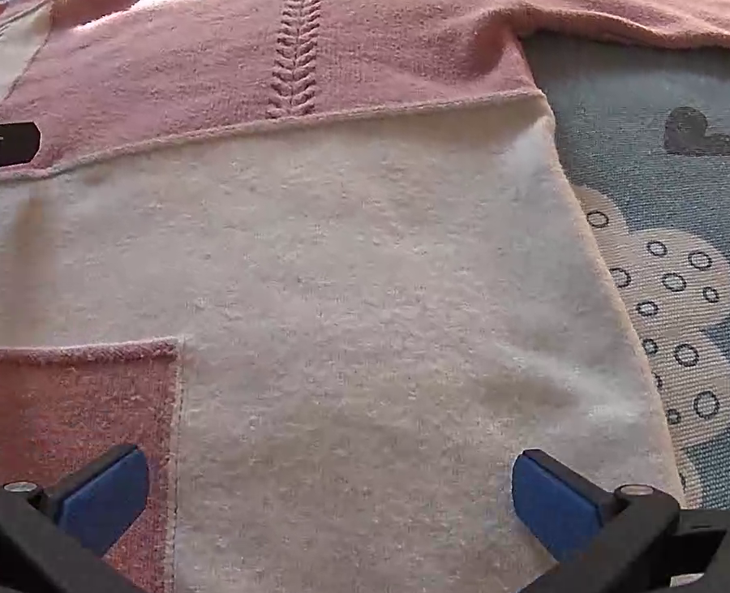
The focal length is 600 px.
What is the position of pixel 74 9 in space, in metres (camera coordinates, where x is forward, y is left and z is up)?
(0.352, 0.199, 0.202)

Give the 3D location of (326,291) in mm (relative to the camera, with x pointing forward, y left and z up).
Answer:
(196, 12, 2)

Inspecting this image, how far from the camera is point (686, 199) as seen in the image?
0.218 meters

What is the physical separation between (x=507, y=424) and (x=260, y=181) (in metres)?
0.131

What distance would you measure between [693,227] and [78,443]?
0.231 meters

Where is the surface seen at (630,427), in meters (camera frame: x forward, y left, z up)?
(0.158, -0.076, -0.036)

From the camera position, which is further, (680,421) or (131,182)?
(131,182)

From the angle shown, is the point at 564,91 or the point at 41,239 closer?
the point at 41,239

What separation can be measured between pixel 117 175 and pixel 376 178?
0.361 ft

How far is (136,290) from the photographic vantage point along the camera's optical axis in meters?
0.201

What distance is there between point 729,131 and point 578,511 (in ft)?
0.735

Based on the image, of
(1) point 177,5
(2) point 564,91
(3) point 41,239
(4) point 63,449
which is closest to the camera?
(4) point 63,449

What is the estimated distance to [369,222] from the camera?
0.214m

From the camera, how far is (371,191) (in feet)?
0.729

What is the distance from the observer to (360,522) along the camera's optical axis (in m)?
0.154

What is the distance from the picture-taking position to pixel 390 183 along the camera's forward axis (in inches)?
8.85

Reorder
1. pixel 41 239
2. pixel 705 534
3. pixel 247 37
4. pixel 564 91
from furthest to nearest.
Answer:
1. pixel 247 37
2. pixel 564 91
3. pixel 41 239
4. pixel 705 534

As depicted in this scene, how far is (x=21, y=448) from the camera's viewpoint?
0.167 metres

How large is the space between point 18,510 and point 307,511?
9.3 centimetres

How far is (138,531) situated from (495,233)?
151mm

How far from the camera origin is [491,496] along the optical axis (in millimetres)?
156

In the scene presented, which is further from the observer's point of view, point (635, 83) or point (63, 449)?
point (635, 83)

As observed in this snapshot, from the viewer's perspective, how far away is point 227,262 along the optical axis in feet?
0.677
